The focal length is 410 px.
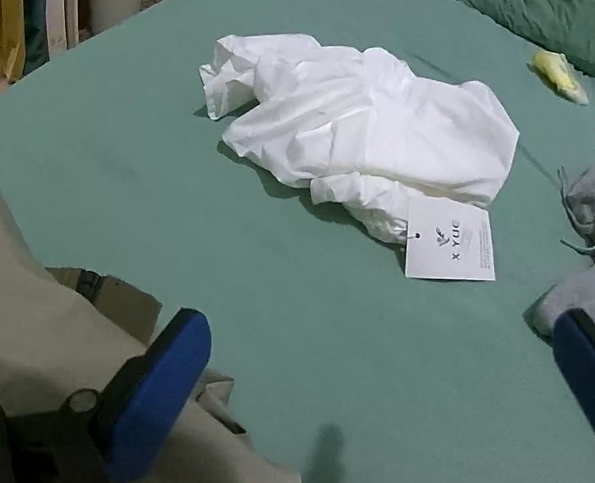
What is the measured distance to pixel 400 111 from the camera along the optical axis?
332mm

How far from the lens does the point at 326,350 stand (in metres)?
0.249

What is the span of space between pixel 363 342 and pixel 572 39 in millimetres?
913

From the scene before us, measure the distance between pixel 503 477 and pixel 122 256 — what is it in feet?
0.939

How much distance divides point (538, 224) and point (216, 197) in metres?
0.307

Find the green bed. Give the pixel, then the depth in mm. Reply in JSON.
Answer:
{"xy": [318, 339], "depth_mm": 253}

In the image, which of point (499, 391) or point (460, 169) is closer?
point (499, 391)

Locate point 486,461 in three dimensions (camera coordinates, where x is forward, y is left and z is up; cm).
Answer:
(21.3, -11.1, -14.6)

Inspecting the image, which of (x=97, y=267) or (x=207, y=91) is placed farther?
(x=207, y=91)

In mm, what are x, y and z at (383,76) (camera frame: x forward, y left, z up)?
(366, -80, 161)

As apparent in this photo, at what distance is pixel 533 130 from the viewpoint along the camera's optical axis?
1.566 feet

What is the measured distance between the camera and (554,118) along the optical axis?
0.519 metres

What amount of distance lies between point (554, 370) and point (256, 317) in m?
0.226

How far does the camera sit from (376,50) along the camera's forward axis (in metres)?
0.389

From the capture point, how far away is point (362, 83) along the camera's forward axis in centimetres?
33.9

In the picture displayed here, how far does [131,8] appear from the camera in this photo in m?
1.092

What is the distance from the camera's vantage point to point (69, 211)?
10.54 inches

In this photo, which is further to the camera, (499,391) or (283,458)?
(499,391)
